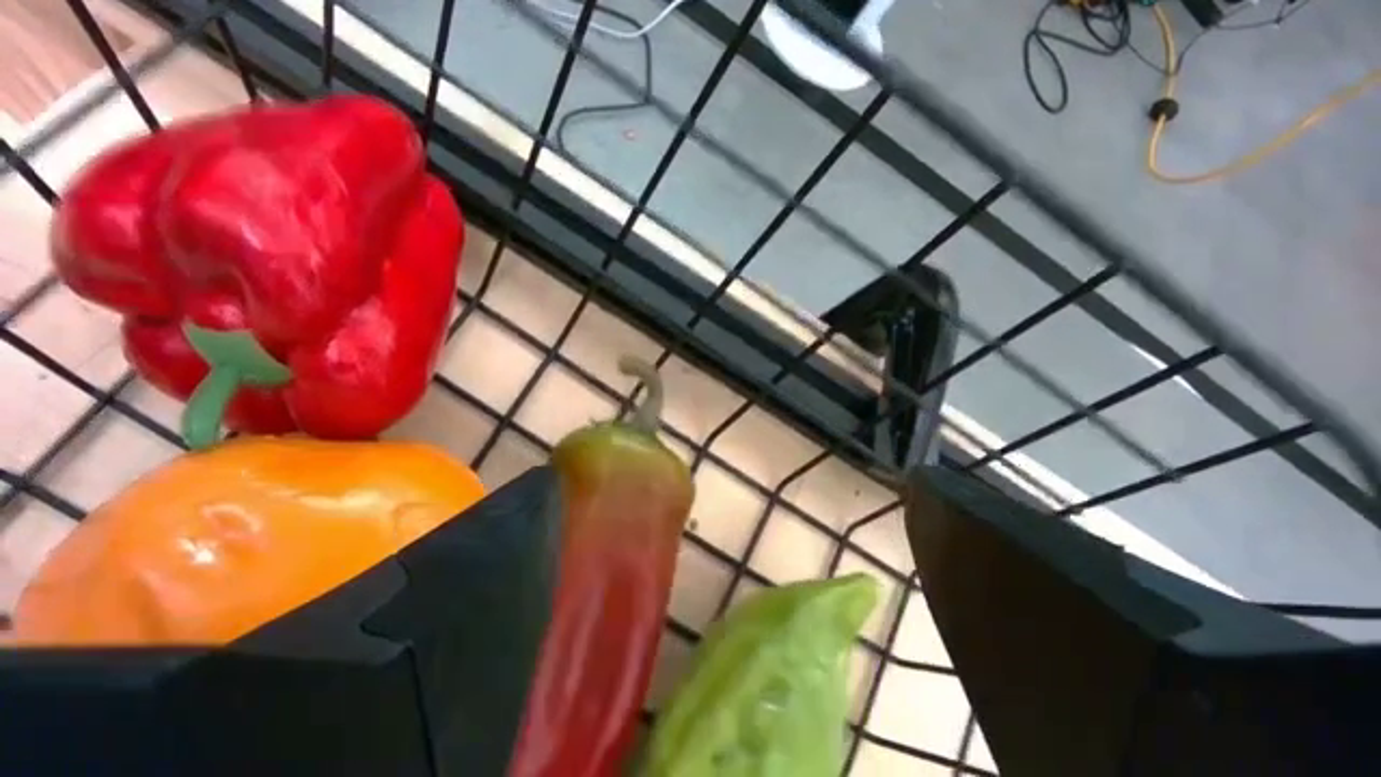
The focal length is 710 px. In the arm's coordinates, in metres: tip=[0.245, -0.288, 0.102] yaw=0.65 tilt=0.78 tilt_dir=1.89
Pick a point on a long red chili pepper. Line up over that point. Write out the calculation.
Long red chili pepper: at (611, 594)
Spot straight below the gripper: (642, 561)
Gap right in the picture ≈ -0.007 m
Gap up in the picture ≈ -0.009 m
Picture right, in the arm's axes = (cos(yaw), sin(yaw)) = (cos(0.65), sin(0.65)) = (0.796, 0.605)
Picture up, in the arm's axes = (-sin(yaw), cos(yaw)) = (-0.605, 0.796)
Move = gap right * picture right + gap up * picture up = -0.007 * (0.796, 0.605) + (-0.009) * (-0.605, 0.796) = (0.000, -0.011) m
Target = tip + move = (0.245, -0.288) + (0.000, -0.011) = (0.245, -0.299) m
Length of the move = sqrt(0.000^2 + (-0.011)^2) = 0.011 m
Lined up already (within 0.02 m)? 0.011 < 0.02, so yes
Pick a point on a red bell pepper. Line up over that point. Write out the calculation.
Red bell pepper: at (270, 227)
Spot straight below the gripper: (642, 561)
Gap right in the picture ≈ -0.083 m
Gap up in the picture ≈ 0.051 m
Picture right, in the arm's axes = (cos(yaw), sin(yaw)) = (cos(0.65), sin(0.65)) = (0.796, 0.605)
Picture up, in the arm's axes = (-sin(yaw), cos(yaw)) = (-0.605, 0.796)
Move = gap right * picture right + gap up * picture up = -0.083 * (0.796, 0.605) + 0.051 * (-0.605, 0.796) = (-0.097, -0.010) m
Target = tip + move = (0.245, -0.288) + (-0.097, -0.010) = (0.148, -0.298) m
Length of the move = sqrt((-0.097)^2 + (-0.010)^2) = 0.098 m
Lined up already (within 0.02 m)? 0.098 >= 0.02, so no
